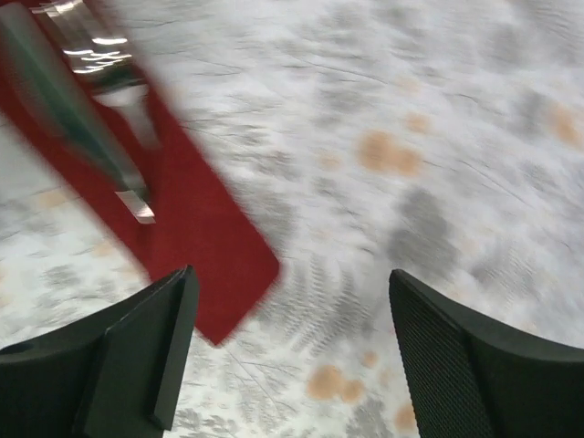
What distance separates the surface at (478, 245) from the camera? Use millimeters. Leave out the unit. 463
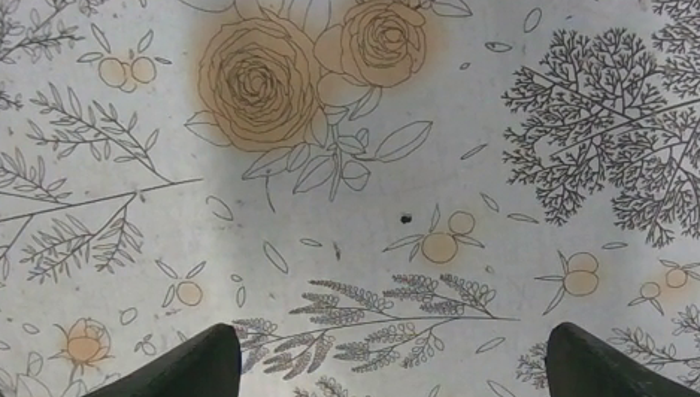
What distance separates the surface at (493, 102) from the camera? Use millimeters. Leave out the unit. 199
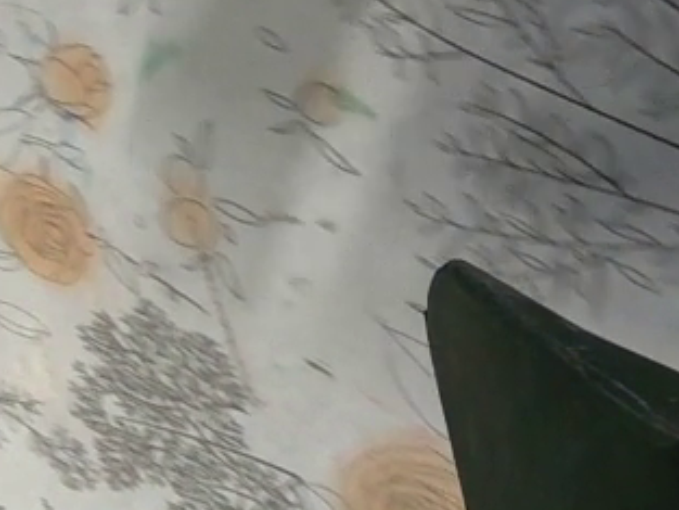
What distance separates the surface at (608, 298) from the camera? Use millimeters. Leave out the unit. 160
